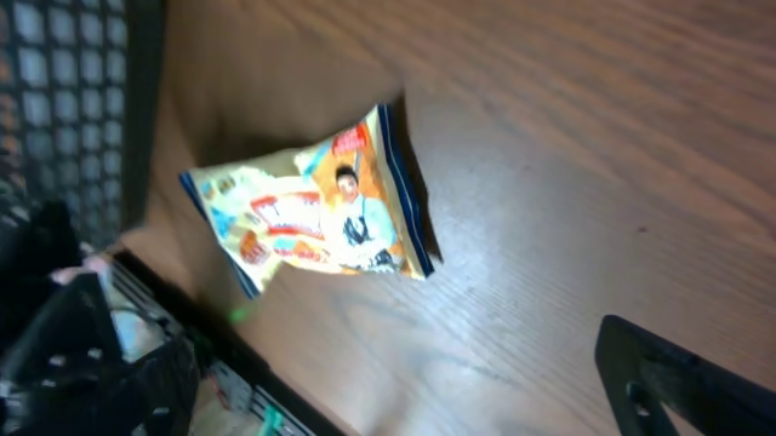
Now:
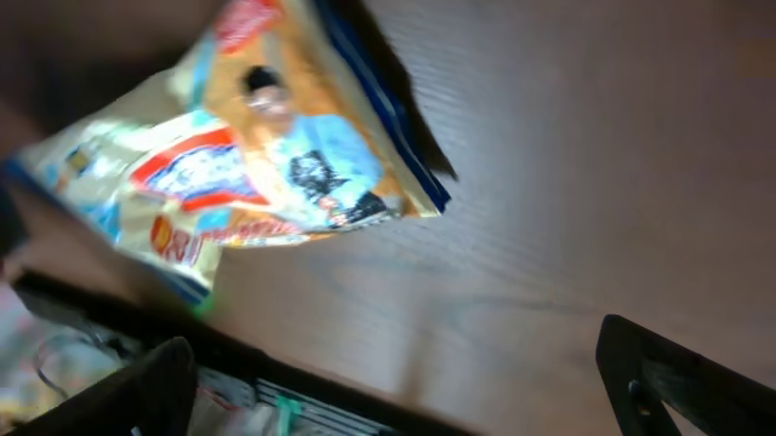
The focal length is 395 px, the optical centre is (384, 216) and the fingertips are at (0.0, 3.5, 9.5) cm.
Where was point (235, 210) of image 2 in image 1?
[300, 241]
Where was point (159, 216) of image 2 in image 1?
[251, 232]
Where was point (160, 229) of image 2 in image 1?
[250, 240]
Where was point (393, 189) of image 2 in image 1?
[399, 252]
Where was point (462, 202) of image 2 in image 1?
[442, 277]
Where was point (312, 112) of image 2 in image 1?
[367, 195]
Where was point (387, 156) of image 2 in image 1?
[400, 231]
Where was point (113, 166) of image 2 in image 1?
[243, 193]
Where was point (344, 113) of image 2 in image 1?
[384, 200]
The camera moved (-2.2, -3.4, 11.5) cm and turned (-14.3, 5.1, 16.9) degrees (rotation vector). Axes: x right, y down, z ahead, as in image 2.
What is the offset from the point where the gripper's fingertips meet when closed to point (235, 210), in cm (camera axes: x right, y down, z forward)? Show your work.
Match in image 1: (300, 241)
Lens distortion: small
With the camera's turn undone = (300, 241) rotated by (14.3, -5.1, -16.9) degrees = (259, 172)
Shift in y = 172 - 210 = -38 px
Pixels from centre = 172 - 216 = -44 px
Depth = (focal length * move down - pixels from centre * move ahead) / shift = (395 * (-3.4) - (-44) * 11.5) / (-38) = (-1343 - (-506)) / (-38) = -837 / (-38) = 22.0 cm
Right of the camera = (x - centre x) * depth / focal length = (235 - 384) * 22.0 / 395 = -8.3 cm
Down from the camera = (y - centre y) * depth / focal length = (210 - 216) * 22.0 / 395 = -0.3 cm
From the fingertips = (right, down, depth) - fingertips = (-8.3, -0.3, 22.0) - (0.0, 3.5, 9.5) = (-8.3, -3.8, 12.5) cm
Between the fingers? no
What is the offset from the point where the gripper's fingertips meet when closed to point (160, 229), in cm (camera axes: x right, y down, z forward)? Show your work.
Match in image 1: (250, 240)
Lens distortion: small
With the camera's turn undone = (250, 240) rotated by (14.3, -5.1, -16.9) degrees = (208, 186)
Shift in x = 208 - 160 = 48 px
Pixels from centre = 208 - 384 = -176 px
Depth = (focal length * move right - pixels from centre * move ahead) / shift = (395 * (-2.2) - (-176) * 11.5) / 48 = (-869 - (-2024)) / 48 = 1155 / 48 = 24.1 cm
Right of the camera = (x - centre x) * depth / focal length = (160 - 384) * 24.1 / 395 = -13.7 cm
Down from the camera = (y - centre y) * depth / focal length = (229 - 216) * 24.1 / 395 = 0.8 cm
From the fingertips = (right, down, depth) - fingertips = (-13.7, 0.8, 24.1) - (0.0, 3.5, 9.5) = (-13.7, -2.7, 14.6) cm
Between the fingers? no
